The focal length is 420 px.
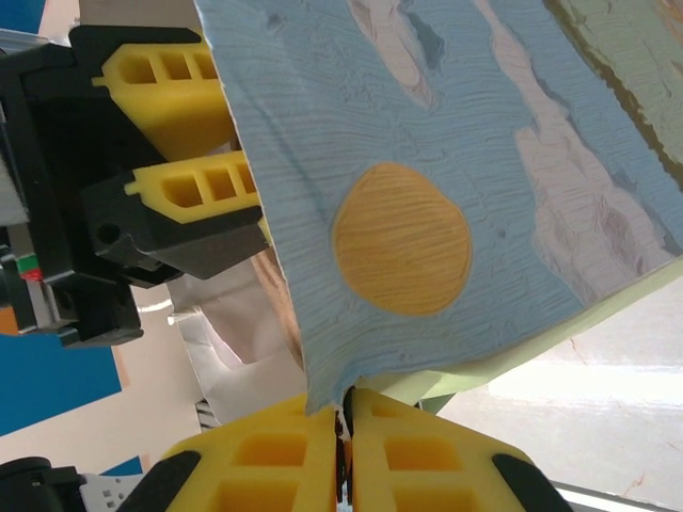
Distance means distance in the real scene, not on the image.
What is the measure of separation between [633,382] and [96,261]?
0.325 metres

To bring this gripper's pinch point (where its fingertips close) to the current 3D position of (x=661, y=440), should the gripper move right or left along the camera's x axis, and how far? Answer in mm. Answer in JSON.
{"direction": "right", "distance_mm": 212}

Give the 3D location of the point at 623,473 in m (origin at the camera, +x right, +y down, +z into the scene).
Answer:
(0.203, 0.155, 0.296)

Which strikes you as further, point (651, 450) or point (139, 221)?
point (651, 450)

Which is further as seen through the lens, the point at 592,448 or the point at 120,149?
the point at 592,448

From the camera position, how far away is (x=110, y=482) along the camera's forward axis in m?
0.380

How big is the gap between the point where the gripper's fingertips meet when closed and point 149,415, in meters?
0.834

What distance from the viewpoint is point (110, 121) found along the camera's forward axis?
5.41 inches

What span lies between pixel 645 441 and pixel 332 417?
1.021ft

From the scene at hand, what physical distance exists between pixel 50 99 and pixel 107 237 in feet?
0.145

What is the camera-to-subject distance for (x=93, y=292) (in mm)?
131

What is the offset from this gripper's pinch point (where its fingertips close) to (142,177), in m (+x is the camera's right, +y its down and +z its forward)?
(-0.059, -0.057, 0.028)

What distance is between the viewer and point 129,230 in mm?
118

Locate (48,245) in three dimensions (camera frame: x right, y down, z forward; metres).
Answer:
(-0.078, -0.003, 0.112)

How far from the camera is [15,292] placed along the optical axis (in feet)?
0.378

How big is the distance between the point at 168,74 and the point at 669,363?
323 mm

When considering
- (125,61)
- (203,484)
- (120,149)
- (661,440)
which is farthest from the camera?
(661,440)

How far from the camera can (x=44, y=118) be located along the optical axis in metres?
0.125

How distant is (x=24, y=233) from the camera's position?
0.372 ft

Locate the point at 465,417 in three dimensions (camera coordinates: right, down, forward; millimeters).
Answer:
(117, 149, 386)

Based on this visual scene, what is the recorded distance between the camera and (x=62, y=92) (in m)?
0.123

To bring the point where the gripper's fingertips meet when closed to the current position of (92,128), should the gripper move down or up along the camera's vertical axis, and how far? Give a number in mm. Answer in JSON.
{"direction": "up", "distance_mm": 76}

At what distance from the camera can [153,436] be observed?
2.600ft

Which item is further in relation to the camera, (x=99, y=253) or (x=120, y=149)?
(x=120, y=149)

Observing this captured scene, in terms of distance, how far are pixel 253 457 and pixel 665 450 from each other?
32.4 cm

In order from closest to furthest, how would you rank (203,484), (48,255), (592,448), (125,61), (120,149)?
(203,484), (48,255), (125,61), (120,149), (592,448)

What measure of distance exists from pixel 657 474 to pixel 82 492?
44.0cm
